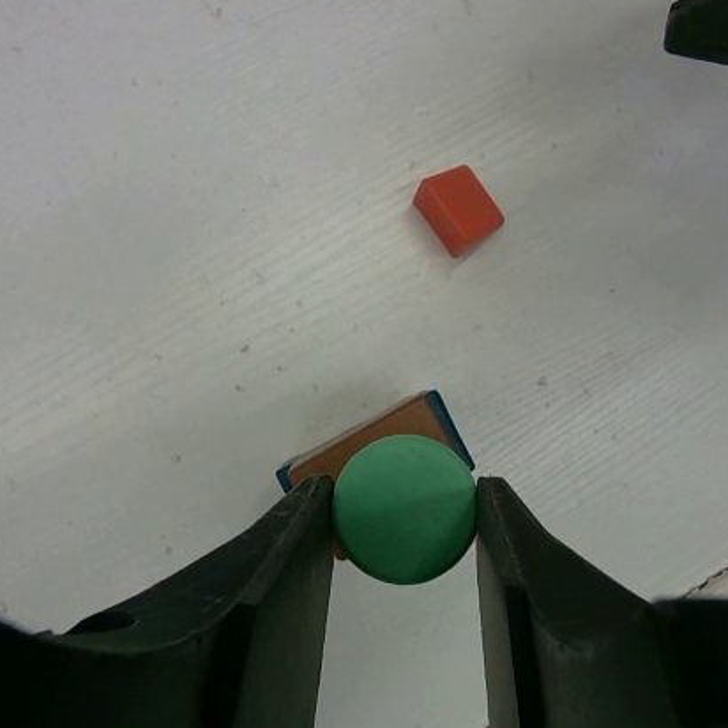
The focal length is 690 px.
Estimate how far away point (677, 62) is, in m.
0.300
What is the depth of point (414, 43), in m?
0.281
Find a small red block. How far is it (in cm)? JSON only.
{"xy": [455, 204], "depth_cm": 26.3}
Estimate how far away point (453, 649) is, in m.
0.283
